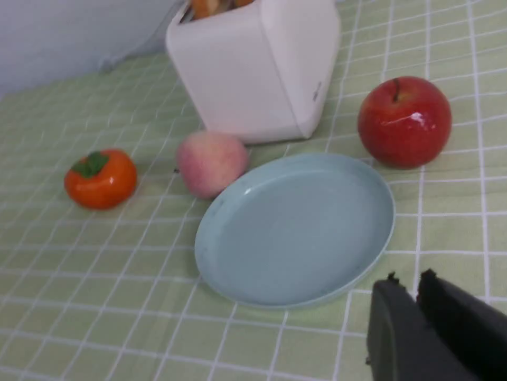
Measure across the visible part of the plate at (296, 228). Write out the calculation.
Actual size ≈ 18.6 cm
Edges: (195, 250), (394, 212)
Apparent size = √((394 − 195)² + (250 − 212)²) = 203 px
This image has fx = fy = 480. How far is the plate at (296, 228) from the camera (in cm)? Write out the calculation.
Depth = focal length × actual size ÷ apparent size = 480 × 18.6 ÷ 203 = 44.0 cm
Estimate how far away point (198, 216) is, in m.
0.526
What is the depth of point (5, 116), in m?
1.040
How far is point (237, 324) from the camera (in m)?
0.405
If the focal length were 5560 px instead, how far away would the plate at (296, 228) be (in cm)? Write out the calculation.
Depth = focal length × actual size ÷ apparent size = 5560 × 18.6 ÷ 203 = 509.4 cm
